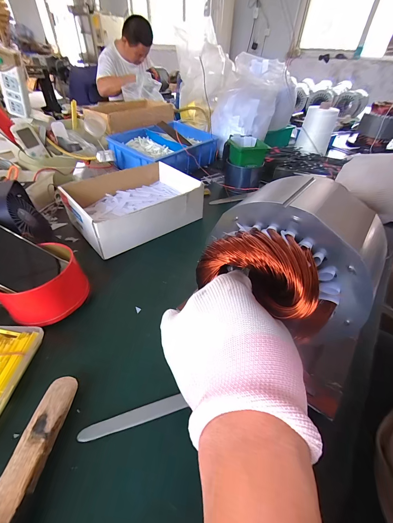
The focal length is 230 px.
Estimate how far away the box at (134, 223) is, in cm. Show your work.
Edges: (80, 234), (201, 182)
Real span ≈ 27.7 cm
Span in the image = √((201 - 80)² + (234 - 182)²) = 132 px
Distance from the camera = focal length · real span / span in the image = 230 · 27.7 / 132 = 48.3 cm
